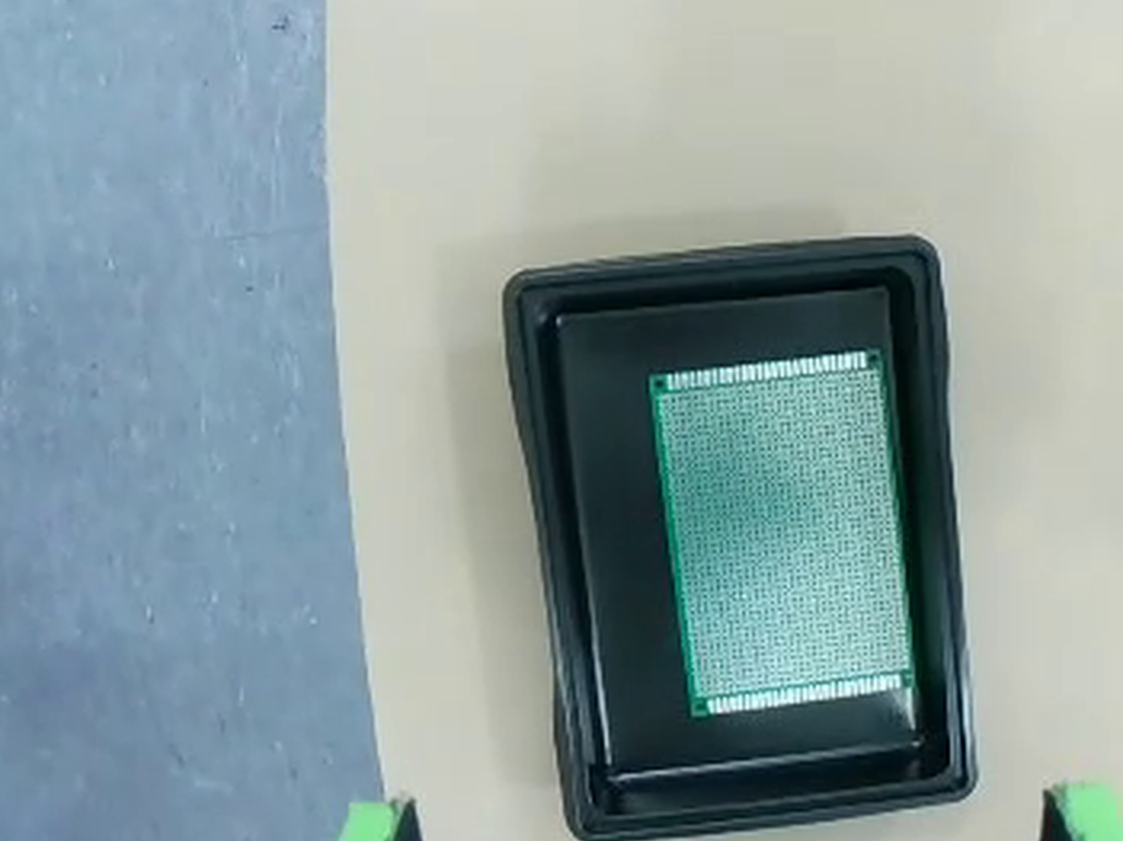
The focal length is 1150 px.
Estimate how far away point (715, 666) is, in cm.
39.6
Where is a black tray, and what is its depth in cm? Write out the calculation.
Pixel: (657, 765)
Edge pixels: (717, 250), (772, 823)
Span in the image = sqrt((772 - 717)**2 + (823 - 250)**2) = 576 px
True span ~ 19.0 cm
Depth = focal length * true span / span in the image = 1150 * 19.0 / 576 = 37.9 cm
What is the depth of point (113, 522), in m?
1.239
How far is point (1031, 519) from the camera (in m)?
0.404
